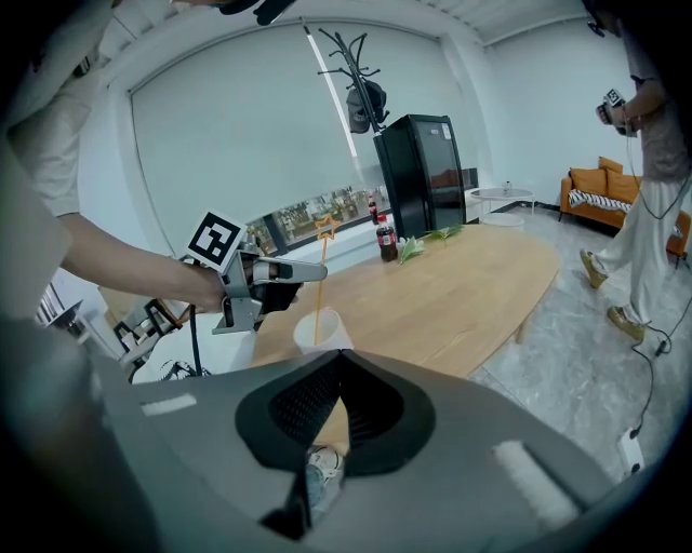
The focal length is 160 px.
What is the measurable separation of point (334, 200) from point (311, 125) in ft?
2.096

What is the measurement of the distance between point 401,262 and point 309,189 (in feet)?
3.332

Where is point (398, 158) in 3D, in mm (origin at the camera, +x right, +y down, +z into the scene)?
(318, -655, 824)

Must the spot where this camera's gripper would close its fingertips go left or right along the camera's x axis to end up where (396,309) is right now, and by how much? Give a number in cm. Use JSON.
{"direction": "right", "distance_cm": 12.8}

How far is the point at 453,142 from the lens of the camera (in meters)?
0.766

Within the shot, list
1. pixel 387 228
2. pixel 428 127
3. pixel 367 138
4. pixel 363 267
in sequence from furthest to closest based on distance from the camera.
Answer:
pixel 367 138 > pixel 428 127 > pixel 363 267 > pixel 387 228

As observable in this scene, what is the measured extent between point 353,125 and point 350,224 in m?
0.815

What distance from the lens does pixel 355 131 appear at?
79.2 centimetres

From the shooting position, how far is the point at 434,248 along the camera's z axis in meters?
0.543

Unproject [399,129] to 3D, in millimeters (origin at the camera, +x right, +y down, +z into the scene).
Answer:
(315, -801, 733)

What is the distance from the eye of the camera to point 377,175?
1300 mm

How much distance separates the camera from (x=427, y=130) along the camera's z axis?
0.701 meters

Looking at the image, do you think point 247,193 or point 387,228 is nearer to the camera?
point 387,228

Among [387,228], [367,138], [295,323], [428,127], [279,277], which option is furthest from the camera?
[367,138]

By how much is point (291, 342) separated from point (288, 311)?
13.7cm

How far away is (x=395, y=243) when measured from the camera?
0.545m

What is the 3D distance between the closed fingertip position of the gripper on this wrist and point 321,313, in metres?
0.178

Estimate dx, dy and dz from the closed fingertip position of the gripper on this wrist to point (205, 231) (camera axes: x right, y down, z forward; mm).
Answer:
(-155, -98, 50)

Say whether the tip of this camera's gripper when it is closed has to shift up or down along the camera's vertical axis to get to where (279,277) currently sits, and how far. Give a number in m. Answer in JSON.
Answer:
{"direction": "up", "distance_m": 0.044}

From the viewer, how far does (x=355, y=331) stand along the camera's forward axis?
34.7 cm

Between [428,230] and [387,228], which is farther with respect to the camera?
[428,230]

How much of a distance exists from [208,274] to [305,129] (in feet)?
4.488

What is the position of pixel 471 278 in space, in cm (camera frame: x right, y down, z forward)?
(32.7, 2.1, 35.7)

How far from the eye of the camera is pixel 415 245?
1.766 feet

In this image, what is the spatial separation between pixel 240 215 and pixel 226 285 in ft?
4.055

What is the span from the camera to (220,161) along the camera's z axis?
2.988ft

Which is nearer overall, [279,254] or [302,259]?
[302,259]
